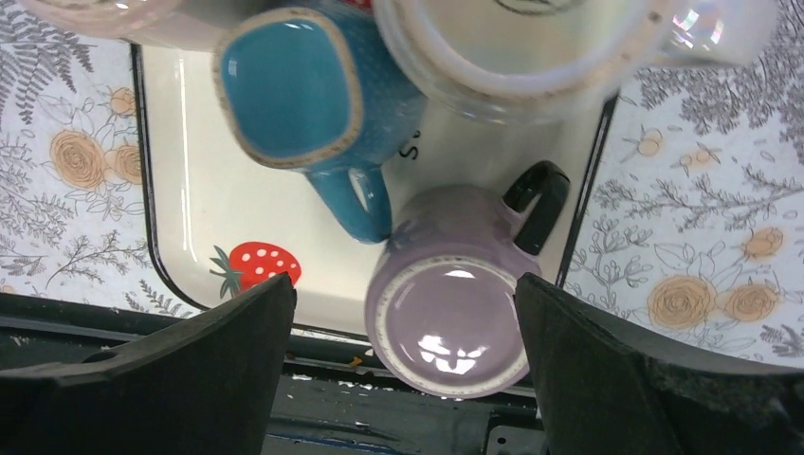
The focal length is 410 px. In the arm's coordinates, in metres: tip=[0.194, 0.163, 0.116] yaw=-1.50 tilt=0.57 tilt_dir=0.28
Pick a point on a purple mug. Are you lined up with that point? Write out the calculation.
Purple mug: at (467, 239)
Going straight down, the gripper lands at: (411, 257)
Error right in the image ≈ 0.023 m
Error up in the image ≈ 0.007 m
Image right, in the arm's axes = (cos(yaw), sin(yaw)) = (cos(-1.50), sin(-1.50)) = (0.071, -0.997)
Image up, in the arm's axes = (-sin(yaw), cos(yaw)) = (0.997, 0.071)
Move = error right · image right + error up · image up = 0.023 · (0.071, -0.997) + 0.007 · (0.997, 0.071) = (0.009, -0.022) m
New position = tip + move = (0.194, 0.163) + (0.009, -0.022) = (0.203, 0.141) m
Length of the move = √(0.009² + (-0.022)²) = 0.024 m
Lined up (within 0.02 m)? 0.024 ≥ 0.02, so no
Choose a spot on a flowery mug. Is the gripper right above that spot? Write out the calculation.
Flowery mug: at (520, 61)
Going straight down, the gripper lands at: (411, 257)
Error right in the image ≈ 0.034 m
Error up in the image ≈ 0.074 m
Image right, in the arm's axes = (cos(yaw), sin(yaw)) = (cos(-1.50), sin(-1.50)) = (0.071, -0.997)
Image up, in the arm's axes = (-sin(yaw), cos(yaw)) = (0.997, 0.071)
Move = error right · image right + error up · image up = 0.034 · (0.071, -0.997) + 0.074 · (0.997, 0.071) = (0.076, -0.029) m
New position = tip + move = (0.194, 0.163) + (0.076, -0.029) = (0.270, 0.134) m
Length of the move = √(0.076² + (-0.029)²) = 0.081 m
Lined up (within 0.02 m)? 0.081 ≥ 0.02, so no
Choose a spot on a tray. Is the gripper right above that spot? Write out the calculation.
Tray: at (227, 203)
Going straight down, the gripper lands at: (411, 257)
Error right in the image ≈ -0.131 m
Error up in the image ≈ -0.001 m
Image right, in the arm's axes = (cos(yaw), sin(yaw)) = (cos(-1.50), sin(-1.50)) = (0.071, -0.997)
Image up, in the arm's axes = (-sin(yaw), cos(yaw)) = (0.997, 0.071)
Move = error right · image right + error up · image up = -0.131 · (0.071, -0.997) + (-0.001) · (0.997, 0.071) = (-0.010, 0.131) m
New position = tip + move = (0.194, 0.163) + (-0.010, 0.131) = (0.184, 0.294) m
Length of the move = √((-0.010)² + 0.131²) = 0.131 m
Lined up (within 0.02 m)? 0.131 ≥ 0.02, so no
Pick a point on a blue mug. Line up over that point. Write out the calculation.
Blue mug: at (322, 103)
Going straight down, the gripper lands at: (411, 257)
Error right in the image ≈ -0.028 m
Error up in the image ≈ 0.062 m
Image right, in the arm's axes = (cos(yaw), sin(yaw)) = (cos(-1.50), sin(-1.50)) = (0.071, -0.997)
Image up, in the arm's axes = (-sin(yaw), cos(yaw)) = (0.997, 0.071)
Move = error right · image right + error up · image up = -0.028 · (0.071, -0.997) + 0.062 · (0.997, 0.071) = (0.060, 0.032) m
New position = tip + move = (0.194, 0.163) + (0.060, 0.032) = (0.254, 0.195) m
Length of the move = √(0.060² + 0.032²) = 0.068 m
Lined up before moving (within 0.02 m)? 0.068 ≥ 0.02, so no
